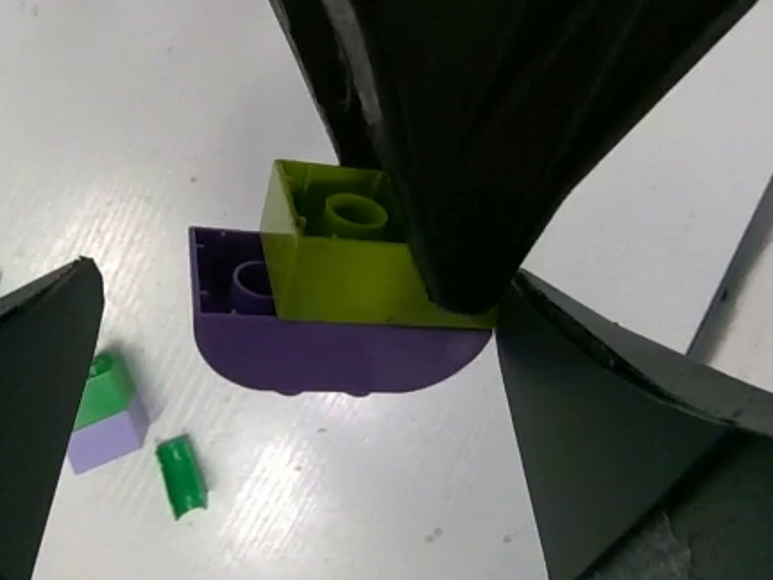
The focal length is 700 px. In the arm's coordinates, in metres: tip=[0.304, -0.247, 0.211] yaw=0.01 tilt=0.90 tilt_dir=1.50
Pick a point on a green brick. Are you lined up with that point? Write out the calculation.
Green brick: at (108, 389)
Going straight down, the gripper lands at: (295, 279)
Offset right in the picture ≈ -0.074 m
Offset up in the picture ≈ -0.068 m
Picture right, in the arm's axes = (cos(yaw), sin(yaw)) = (cos(0.01), sin(0.01)) = (1.000, 0.010)
Picture up, in the arm's axes = (-sin(yaw), cos(yaw)) = (-0.010, 1.000)
Move = offset right · picture right + offset up · picture up = -0.074 · (1.000, 0.010) + (-0.068) · (-0.010, 1.000) = (-0.073, -0.069) m
Target = tip + move = (0.304, -0.247) + (-0.073, -0.069) = (0.231, -0.316) m
Length of the move = √((-0.073)² + (-0.069)²) = 0.100 m
Lined up (within 0.02 m)? 0.100 ≥ 0.02, so no
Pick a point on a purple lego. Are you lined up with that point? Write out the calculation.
Purple lego: at (260, 351)
Going straight down, the gripper lands at: (295, 279)
Offset right in the picture ≈ -0.008 m
Offset up in the picture ≈ -0.014 m
Picture right, in the arm's axes = (cos(yaw), sin(yaw)) = (cos(0.01), sin(0.01)) = (1.000, 0.010)
Picture up, in the arm's axes = (-sin(yaw), cos(yaw)) = (-0.010, 1.000)
Move = offset right · picture right + offset up · picture up = -0.008 · (1.000, 0.010) + (-0.014) · (-0.010, 1.000) = (-0.008, -0.014) m
Target = tip + move = (0.304, -0.247) + (-0.008, -0.014) = (0.296, -0.261) m
Length of the move = √((-0.008)² + (-0.014)²) = 0.016 m
Lined up (within 0.02 m)? 0.016 < 0.02, so yes
